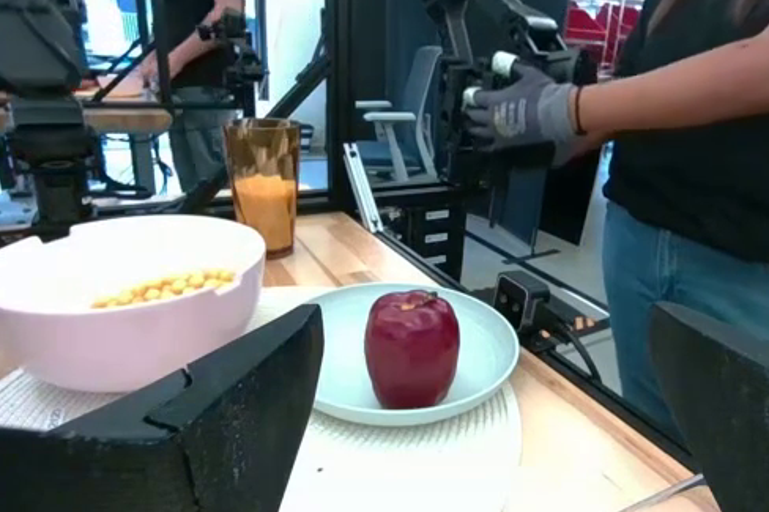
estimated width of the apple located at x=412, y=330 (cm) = 6
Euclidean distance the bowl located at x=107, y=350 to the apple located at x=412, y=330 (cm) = 19
